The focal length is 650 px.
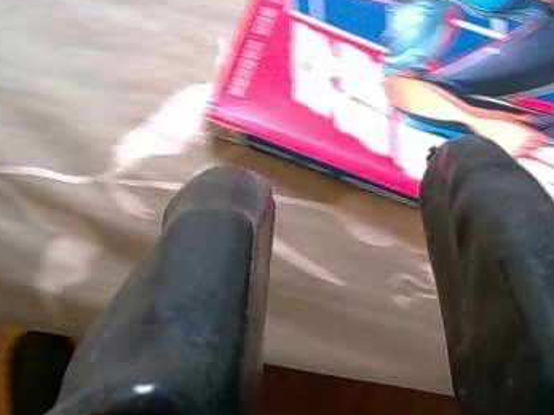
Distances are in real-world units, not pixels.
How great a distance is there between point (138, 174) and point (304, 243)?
0.075m

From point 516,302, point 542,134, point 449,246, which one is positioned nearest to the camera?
point 516,302

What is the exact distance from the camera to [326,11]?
10.40 inches

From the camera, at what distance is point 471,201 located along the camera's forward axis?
0.077 metres

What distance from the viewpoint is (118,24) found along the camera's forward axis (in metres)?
0.279

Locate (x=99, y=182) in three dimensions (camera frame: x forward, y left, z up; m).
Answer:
(0.275, 0.074, 0.010)

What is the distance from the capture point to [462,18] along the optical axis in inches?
10.08

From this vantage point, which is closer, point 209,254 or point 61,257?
point 209,254

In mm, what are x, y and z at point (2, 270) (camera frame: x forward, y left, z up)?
(295, 123, -29)

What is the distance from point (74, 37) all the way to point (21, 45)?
2.3 cm

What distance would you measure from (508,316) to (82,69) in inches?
9.83

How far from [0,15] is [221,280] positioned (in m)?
0.263

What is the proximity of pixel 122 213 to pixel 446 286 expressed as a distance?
0.211 meters

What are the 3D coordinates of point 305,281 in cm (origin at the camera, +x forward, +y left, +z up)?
(26.5, -1.2, -3.1)

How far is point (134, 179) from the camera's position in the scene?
272 mm

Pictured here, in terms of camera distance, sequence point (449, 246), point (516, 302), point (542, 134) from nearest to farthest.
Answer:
point (516, 302) < point (449, 246) < point (542, 134)

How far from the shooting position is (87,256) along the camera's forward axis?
11.18 inches

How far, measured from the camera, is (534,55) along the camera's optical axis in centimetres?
24.9

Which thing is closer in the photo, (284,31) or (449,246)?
(449,246)

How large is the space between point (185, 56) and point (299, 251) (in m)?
0.094

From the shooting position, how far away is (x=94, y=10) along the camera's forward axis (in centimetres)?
28.1

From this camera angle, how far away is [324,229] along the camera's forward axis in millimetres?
260

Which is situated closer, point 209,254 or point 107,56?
point 209,254
